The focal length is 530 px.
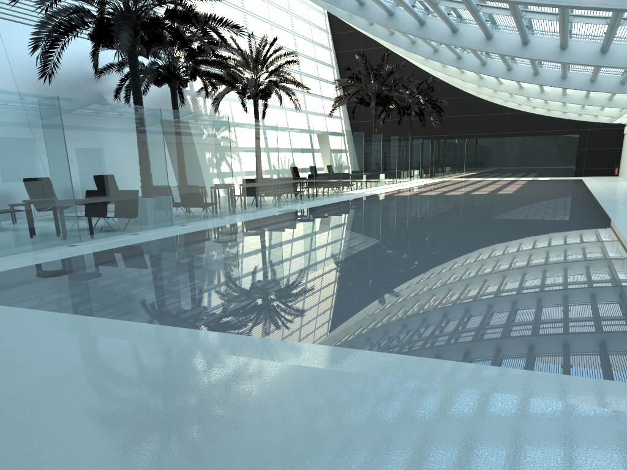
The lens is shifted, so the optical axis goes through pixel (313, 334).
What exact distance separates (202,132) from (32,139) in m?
5.12

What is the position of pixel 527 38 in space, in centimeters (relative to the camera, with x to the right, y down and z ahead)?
(542, -749, 1352)

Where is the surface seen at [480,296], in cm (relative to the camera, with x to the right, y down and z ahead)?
(183, -42, 586)

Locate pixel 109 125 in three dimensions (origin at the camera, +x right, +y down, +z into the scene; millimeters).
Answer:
(-4149, -4252, 10847)

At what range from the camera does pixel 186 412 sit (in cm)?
319

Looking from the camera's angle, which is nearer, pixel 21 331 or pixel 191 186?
pixel 21 331

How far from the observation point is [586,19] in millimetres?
11035

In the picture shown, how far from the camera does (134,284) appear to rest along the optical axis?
6.86 meters

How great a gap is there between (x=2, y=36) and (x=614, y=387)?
751 inches

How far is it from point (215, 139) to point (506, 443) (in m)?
13.3

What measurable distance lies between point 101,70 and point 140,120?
854 cm

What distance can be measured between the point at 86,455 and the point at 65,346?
1955mm

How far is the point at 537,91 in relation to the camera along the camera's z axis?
24653 mm

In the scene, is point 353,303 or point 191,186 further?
point 191,186

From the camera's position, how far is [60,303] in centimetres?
600

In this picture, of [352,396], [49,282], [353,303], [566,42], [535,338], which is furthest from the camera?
[566,42]

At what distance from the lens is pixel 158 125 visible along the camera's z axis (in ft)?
39.9

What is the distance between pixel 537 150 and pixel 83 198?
32961 mm

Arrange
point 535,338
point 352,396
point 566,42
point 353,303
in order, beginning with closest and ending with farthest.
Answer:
point 352,396 → point 535,338 → point 353,303 → point 566,42

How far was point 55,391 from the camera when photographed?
3.54 meters

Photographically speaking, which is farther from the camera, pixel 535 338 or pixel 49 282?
pixel 49 282

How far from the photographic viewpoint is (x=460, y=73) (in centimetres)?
2575

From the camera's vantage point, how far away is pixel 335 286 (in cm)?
651
